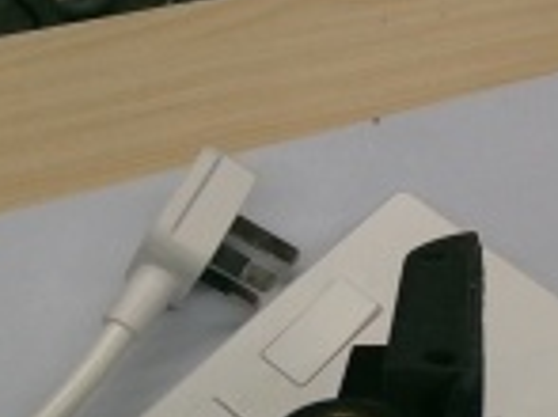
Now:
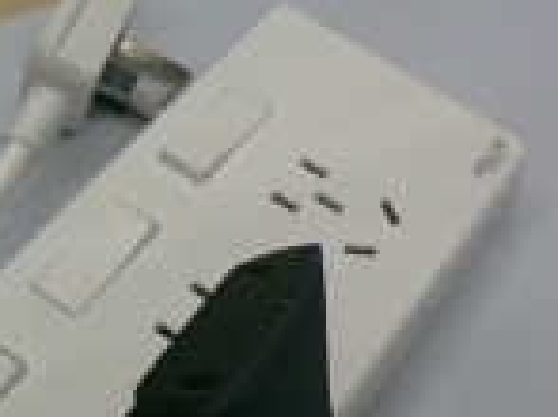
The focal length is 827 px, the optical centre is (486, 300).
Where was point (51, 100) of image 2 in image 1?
[158, 281]
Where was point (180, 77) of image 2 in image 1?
[289, 257]
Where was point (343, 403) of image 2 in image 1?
out of view
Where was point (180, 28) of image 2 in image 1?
[293, 201]
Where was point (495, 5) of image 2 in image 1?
out of view
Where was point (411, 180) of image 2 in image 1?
[526, 398]
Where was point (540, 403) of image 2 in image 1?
out of view
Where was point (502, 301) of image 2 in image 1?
out of view
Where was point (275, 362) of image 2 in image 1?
on the gripper
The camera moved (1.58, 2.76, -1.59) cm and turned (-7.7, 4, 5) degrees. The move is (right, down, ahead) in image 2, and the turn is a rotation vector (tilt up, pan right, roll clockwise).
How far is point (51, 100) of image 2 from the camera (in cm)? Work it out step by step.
In image 1: (158, 281)
Lens distortion: small
Corrected for the turn = (158, 281) rotated by (7.7, -4, -5) degrees = (80, 199)
Shift in y = 199 - 100 = 99 px
Pixels from centre = 199 - 300 = -101 px
Depth = (focal length * move down - pixels from centre * move ahead) / shift = (827 * 2.76 - (-101) * (-1.59)) / 99 = (2282.52 - 160.59) / 99 = 2121.93 / 99 = 21.4 cm
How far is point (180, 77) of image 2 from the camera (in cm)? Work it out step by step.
In image 1: (289, 257)
Lens distortion: small
Corrected for the turn = (289, 257) rotated by (7.7, -4, -5) degrees = (215, 163)
Shift in y = 163 - 77 = 86 px
Pixels from centre = 163 - 300 = -137 px
Depth = (focal length * move down - pixels from centre * move ahead) / shift = (827 * 2.76 - (-137) * (-1.59)) / 86 = (2282.52 - 217.83) / 86 = 2064.69 / 86 = 24.0 cm
